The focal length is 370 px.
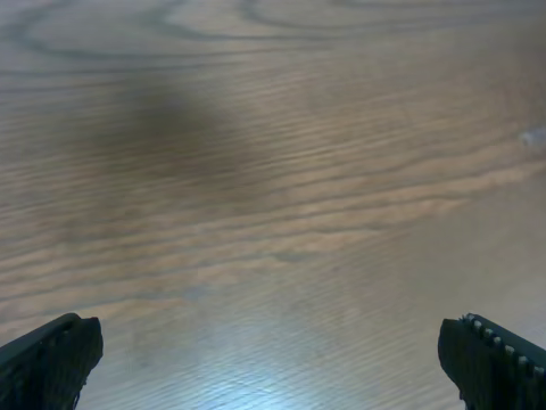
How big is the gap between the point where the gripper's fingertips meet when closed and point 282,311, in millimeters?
207

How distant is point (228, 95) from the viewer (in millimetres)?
332

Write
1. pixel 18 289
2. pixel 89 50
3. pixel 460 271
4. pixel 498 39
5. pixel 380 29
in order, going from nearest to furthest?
pixel 18 289 → pixel 89 50 → pixel 460 271 → pixel 380 29 → pixel 498 39

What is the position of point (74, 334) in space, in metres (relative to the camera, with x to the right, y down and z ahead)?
(-0.044, 0.029, 0.082)

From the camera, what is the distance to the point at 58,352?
0.076 metres

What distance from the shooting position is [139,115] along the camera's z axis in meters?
0.309

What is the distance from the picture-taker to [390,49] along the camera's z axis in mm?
390

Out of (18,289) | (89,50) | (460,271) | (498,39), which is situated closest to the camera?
(18,289)

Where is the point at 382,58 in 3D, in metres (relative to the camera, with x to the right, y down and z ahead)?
(0.115, -0.153, 0.384)

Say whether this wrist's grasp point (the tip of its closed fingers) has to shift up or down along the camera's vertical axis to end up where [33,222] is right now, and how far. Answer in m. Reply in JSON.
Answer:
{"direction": "up", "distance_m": 0.021}

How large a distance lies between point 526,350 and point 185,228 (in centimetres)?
25.3

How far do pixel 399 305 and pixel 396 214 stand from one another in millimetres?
82

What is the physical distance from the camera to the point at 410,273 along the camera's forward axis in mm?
330

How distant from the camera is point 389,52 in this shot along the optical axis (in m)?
0.389

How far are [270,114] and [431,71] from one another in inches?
7.61

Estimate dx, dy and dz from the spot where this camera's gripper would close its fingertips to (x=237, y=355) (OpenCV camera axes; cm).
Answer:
(-2.6, 8.0, 18.4)

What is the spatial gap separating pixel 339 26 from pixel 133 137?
0.238m

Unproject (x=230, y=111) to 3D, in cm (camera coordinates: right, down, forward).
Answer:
(-3.8, -8.3, 32.9)

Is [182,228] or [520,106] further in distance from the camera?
[520,106]

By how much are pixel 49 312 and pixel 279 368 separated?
17.2 centimetres

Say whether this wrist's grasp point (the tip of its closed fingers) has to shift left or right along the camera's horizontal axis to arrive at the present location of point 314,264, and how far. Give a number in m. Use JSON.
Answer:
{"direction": "right", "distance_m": 0.036}

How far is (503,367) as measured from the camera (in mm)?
71

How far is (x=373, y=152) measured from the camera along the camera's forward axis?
1.157ft

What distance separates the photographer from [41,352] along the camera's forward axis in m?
0.073

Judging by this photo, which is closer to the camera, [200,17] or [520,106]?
[200,17]

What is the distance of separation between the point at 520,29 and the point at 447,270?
1.074 ft

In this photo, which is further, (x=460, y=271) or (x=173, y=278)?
(x=460, y=271)
